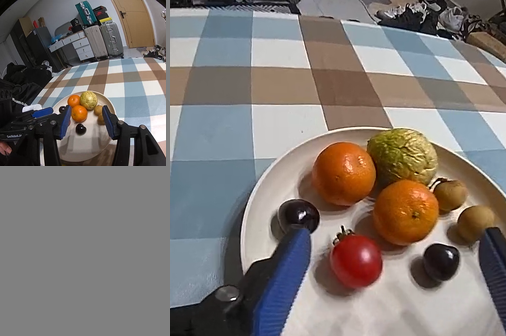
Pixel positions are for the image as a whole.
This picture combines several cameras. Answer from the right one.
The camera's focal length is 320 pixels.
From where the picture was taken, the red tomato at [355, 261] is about 0.18 m away.
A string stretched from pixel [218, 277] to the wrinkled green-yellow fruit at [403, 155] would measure 0.16 m.
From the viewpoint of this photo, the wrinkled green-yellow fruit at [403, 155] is 0.23 m away.
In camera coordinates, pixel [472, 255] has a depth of 0.23 m.
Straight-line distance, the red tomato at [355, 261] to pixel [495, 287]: 0.10 m.
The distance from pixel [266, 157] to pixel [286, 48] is 0.19 m.
